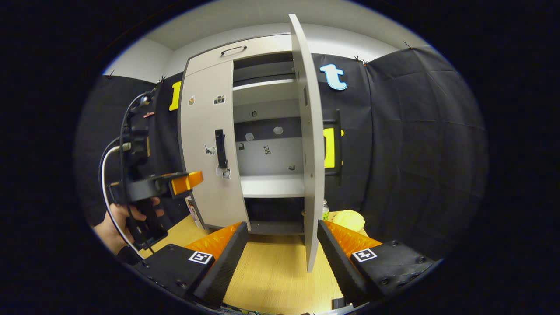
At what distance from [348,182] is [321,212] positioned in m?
0.755

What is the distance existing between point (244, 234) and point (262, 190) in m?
0.399

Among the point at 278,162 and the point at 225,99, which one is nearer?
the point at 225,99

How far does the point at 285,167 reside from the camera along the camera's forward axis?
2.481 feet

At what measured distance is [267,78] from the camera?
65.1 centimetres

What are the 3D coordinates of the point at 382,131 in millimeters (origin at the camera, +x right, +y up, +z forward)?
(685, 222, 743)

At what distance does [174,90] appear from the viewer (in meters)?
0.759

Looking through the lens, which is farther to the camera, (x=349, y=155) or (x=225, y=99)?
(x=349, y=155)

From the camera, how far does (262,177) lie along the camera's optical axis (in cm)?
70.1

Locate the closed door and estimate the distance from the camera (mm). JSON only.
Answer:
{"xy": [210, 166], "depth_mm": 469}

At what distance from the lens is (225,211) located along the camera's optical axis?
0.508 m

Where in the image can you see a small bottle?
(325, 211)

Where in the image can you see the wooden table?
[271,271]

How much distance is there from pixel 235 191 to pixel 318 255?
18.39 inches

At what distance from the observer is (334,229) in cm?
11.4

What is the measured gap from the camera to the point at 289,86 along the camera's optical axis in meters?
0.474

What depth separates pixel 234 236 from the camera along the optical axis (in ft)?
0.357

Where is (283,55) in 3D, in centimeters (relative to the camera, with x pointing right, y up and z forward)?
(1.1, 46.9, 39.9)

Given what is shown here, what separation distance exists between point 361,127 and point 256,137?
65.9 centimetres
